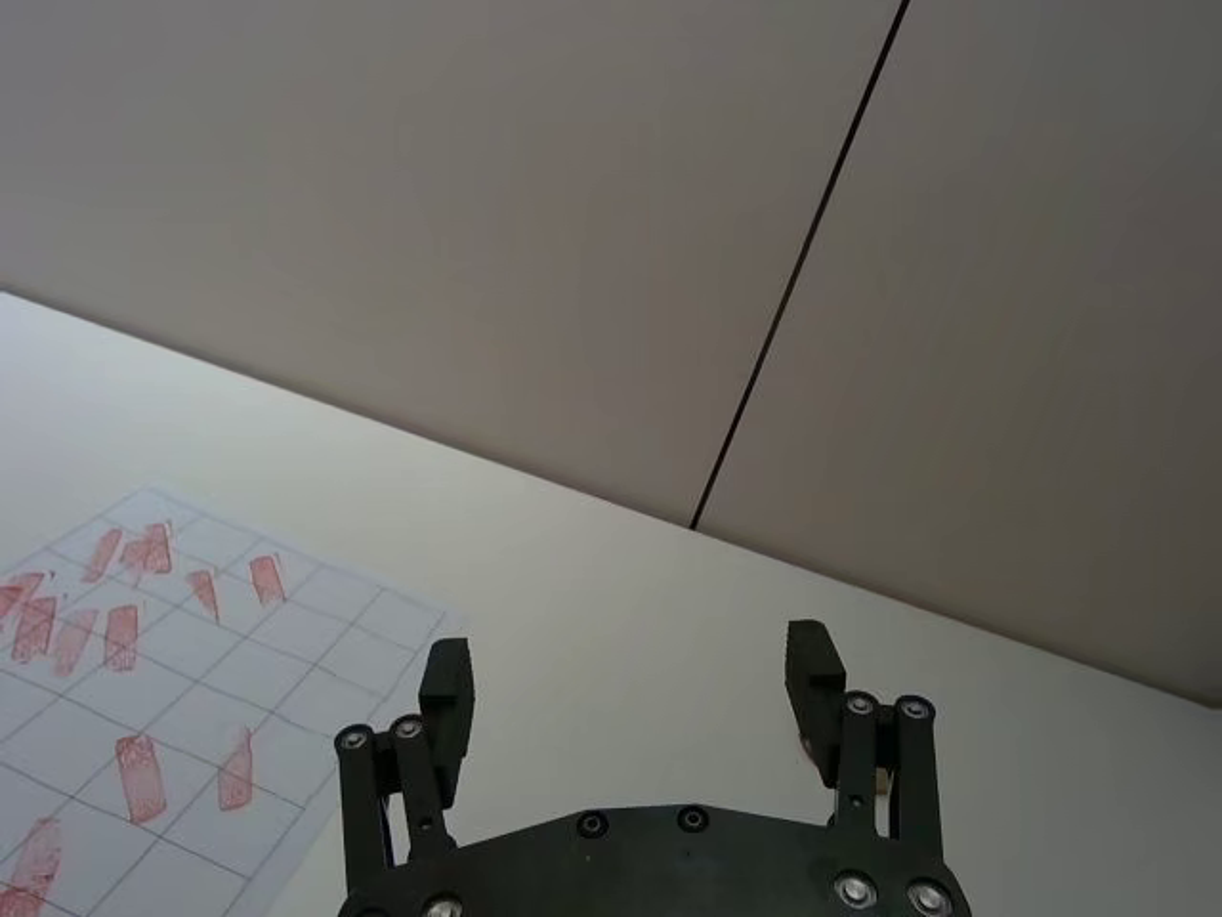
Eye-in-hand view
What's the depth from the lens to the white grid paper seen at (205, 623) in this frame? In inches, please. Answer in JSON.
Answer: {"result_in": 14.5}
